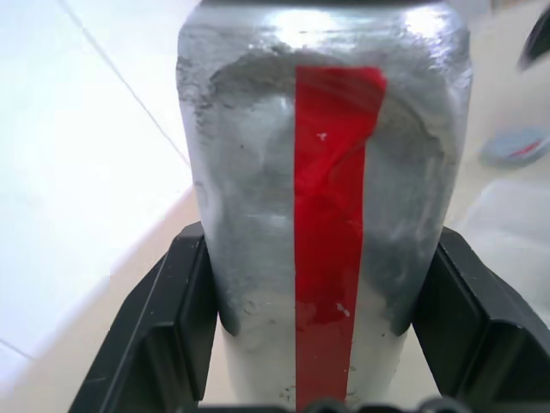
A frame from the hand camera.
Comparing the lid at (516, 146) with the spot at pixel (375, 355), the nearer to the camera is the spot at pixel (375, 355).
